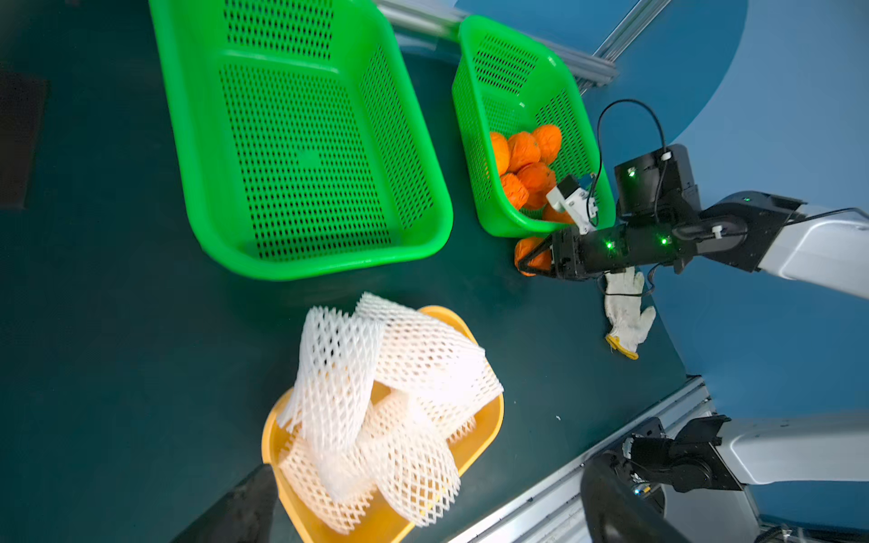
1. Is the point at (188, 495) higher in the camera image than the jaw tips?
no
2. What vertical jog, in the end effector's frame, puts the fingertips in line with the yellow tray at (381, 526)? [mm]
down 221 mm
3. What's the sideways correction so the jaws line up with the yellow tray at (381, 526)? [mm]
left 44 mm
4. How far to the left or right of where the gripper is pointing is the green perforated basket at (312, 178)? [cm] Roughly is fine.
left 15 cm
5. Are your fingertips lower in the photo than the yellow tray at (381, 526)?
no
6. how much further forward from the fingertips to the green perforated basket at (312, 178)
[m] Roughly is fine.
0.35 m
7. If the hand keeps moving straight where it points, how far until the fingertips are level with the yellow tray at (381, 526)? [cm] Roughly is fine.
10 cm
